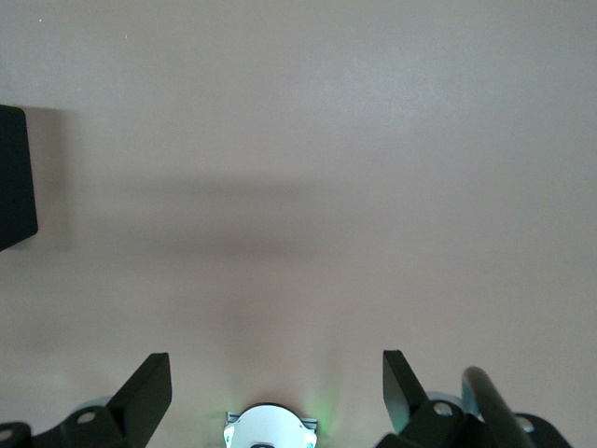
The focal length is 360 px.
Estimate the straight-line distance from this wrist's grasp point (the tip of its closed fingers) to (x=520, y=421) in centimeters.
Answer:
9.7

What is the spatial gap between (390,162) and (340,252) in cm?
17.2

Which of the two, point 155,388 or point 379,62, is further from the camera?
point 379,62

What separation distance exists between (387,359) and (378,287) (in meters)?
0.52

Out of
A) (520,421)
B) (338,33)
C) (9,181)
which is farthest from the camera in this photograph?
(9,181)

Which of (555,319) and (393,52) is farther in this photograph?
(555,319)

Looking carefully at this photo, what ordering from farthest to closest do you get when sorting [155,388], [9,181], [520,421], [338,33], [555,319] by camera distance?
[555,319], [9,181], [338,33], [155,388], [520,421]

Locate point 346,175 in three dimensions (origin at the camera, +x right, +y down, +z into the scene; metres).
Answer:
(0.075, -0.081, 0.592)

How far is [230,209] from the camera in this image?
62.1 centimetres

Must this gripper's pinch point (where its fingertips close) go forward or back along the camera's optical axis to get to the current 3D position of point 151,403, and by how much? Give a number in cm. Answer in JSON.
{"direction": "back", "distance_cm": 3.4}

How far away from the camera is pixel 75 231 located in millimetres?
652

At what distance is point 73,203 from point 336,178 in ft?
1.53

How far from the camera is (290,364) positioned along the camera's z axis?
2.277ft

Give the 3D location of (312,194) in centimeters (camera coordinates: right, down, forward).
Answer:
(1.9, -5.1, 60.4)

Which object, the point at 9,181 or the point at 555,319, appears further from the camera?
the point at 555,319

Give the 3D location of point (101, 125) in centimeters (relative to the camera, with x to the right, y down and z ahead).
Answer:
(-33.3, -16.7, 59.8)

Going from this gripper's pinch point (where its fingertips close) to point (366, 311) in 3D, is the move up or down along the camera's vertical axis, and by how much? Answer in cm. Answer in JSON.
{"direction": "down", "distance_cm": 9.6}

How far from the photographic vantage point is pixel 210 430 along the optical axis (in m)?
0.75

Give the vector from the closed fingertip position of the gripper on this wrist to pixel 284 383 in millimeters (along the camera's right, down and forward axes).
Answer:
(-22, 250, 543)

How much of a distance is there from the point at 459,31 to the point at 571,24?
0.15 metres

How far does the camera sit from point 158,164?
0.61 metres

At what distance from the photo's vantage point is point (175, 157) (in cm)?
60.3

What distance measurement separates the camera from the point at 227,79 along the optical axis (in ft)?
1.86

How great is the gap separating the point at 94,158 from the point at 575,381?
0.95 metres

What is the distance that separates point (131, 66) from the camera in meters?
0.57

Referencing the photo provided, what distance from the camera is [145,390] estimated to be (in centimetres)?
12.4

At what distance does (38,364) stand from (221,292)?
0.43 meters
